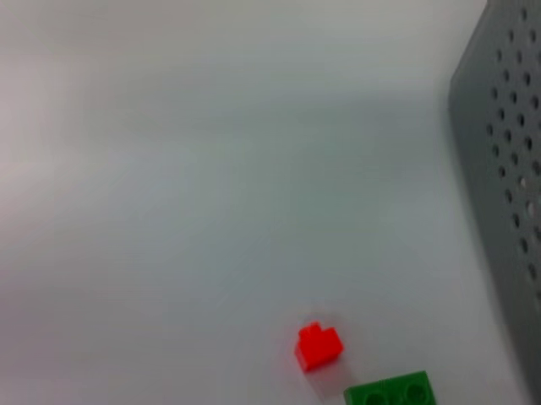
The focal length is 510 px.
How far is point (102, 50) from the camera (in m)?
0.27
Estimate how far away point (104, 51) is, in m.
0.27
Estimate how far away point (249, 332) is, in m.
0.21
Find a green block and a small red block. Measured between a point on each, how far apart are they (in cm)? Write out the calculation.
Green block: at (390, 392), depth ≈ 19.3 cm
Small red block: at (319, 346), depth ≈ 19.5 cm
Difference across the image ≈ 3.1 cm
Depth difference = 19.5 - 19.3 = 0.2 cm
Total distance = sqrt(difference across the image^2 + depth difference^2) = sqrt(3.1^2 + 0.2^2) = 3.1 cm
